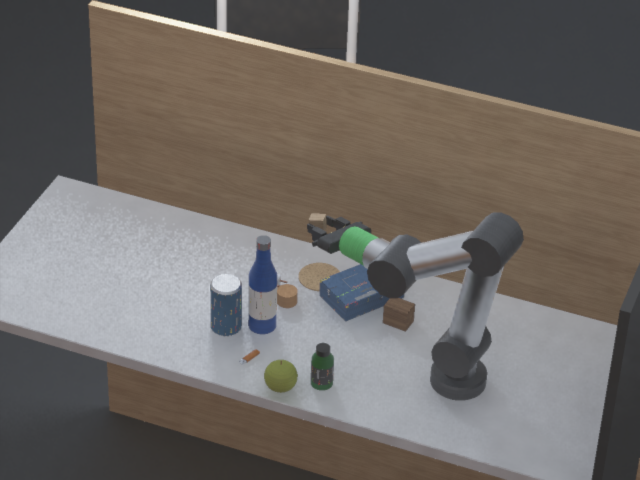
**How distant is the bottle at <262, 290> from the can at <226, 305>? Tell me briefly.**
That's roughly 0.08 m.

**Can you estimate how far the coaster at <315, 274> is from the block at <398, 313>? Tell me briefly.**
Around 0.25 m, point to point.

**how far is point <503, 286> from point <229, 403> in real life
Tell me briefly.**
The distance is about 0.93 m.

**Check the photo: how much farther is point <229, 403> than the can at <226, 305>? Tell me briefly.**
Just about 1.03 m.

